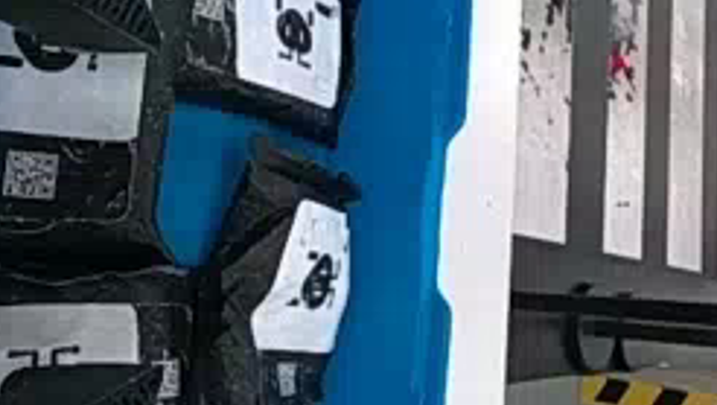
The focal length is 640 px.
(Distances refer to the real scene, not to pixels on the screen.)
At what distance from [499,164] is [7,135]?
35.0 centimetres

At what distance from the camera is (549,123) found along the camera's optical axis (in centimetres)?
210.0

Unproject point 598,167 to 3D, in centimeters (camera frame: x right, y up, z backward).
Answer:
(91.5, 13.3, -236.7)

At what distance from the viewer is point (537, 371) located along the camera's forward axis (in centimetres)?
199.8

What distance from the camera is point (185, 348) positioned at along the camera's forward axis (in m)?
0.25

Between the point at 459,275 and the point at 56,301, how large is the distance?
0.907 ft

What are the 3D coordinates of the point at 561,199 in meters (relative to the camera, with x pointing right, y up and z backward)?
(0.695, 0.010, -2.140)

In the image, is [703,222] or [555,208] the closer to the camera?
[555,208]

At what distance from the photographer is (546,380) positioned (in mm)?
2036

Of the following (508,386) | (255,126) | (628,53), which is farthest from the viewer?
(628,53)

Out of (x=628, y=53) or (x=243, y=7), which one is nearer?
(x=243, y=7)

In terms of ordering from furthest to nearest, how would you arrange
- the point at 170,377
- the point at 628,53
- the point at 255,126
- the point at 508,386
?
the point at 628,53, the point at 508,386, the point at 255,126, the point at 170,377

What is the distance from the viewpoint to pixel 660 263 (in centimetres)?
281.3

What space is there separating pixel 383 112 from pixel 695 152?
3395mm

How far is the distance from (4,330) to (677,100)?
131.98 inches

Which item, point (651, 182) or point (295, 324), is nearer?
point (295, 324)

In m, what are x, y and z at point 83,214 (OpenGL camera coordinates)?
(-0.087, -0.004, -0.204)

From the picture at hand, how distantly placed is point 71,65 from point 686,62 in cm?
351.4

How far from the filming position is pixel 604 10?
8.053 feet

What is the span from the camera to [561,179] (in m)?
2.14

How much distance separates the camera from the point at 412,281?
0.30 m

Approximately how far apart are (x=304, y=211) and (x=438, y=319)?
0.09 metres

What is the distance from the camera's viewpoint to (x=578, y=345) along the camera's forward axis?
216.8 cm
